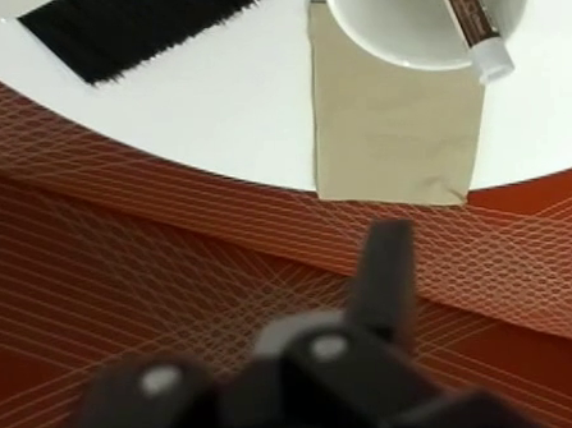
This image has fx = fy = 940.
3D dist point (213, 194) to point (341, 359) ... 40 inches
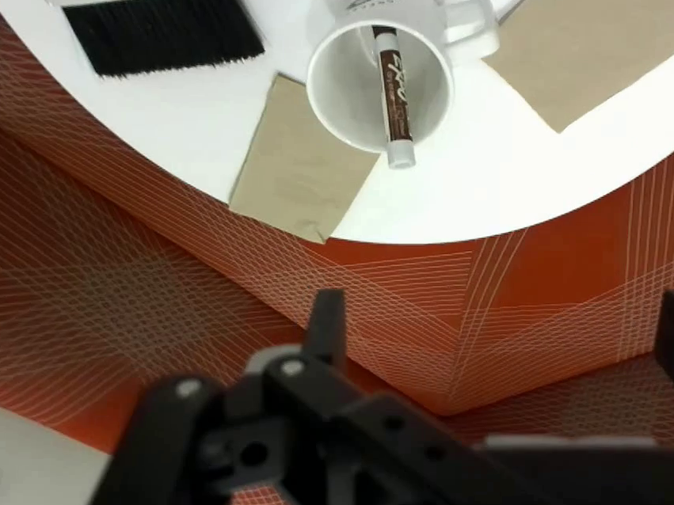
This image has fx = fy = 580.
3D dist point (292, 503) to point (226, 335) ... 39 inches
